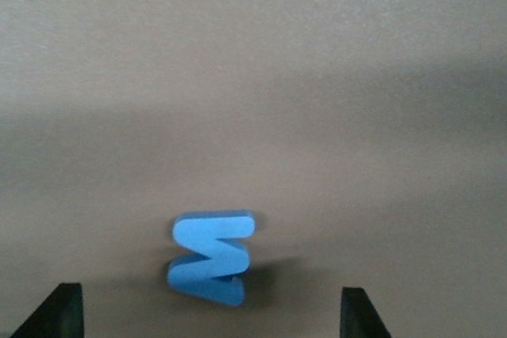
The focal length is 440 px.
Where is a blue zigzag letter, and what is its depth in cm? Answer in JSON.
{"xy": [205, 274], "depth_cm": 17.5}
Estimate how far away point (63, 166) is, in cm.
17.2
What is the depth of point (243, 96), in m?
0.170
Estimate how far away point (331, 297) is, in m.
0.186
